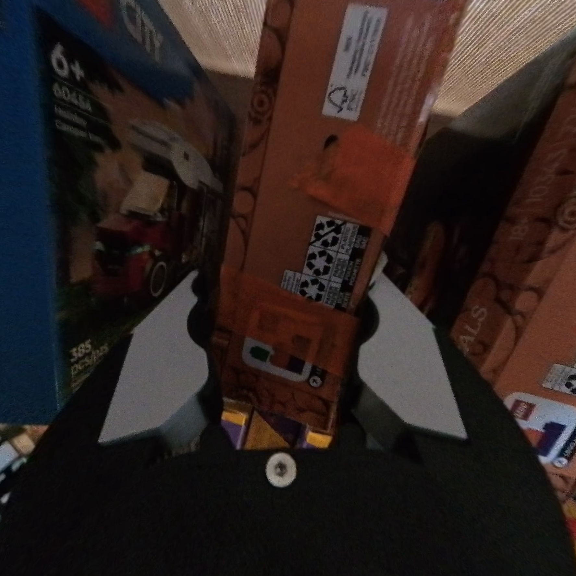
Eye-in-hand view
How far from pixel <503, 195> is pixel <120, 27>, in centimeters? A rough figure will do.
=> 19 centimeters.
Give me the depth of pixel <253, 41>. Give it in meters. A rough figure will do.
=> 0.25 meters.
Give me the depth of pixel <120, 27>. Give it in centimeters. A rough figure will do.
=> 12 centimeters.
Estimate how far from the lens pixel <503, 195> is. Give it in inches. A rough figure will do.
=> 5 inches.
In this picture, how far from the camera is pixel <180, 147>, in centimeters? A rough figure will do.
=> 19 centimeters.
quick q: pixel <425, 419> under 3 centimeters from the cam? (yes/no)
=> No.
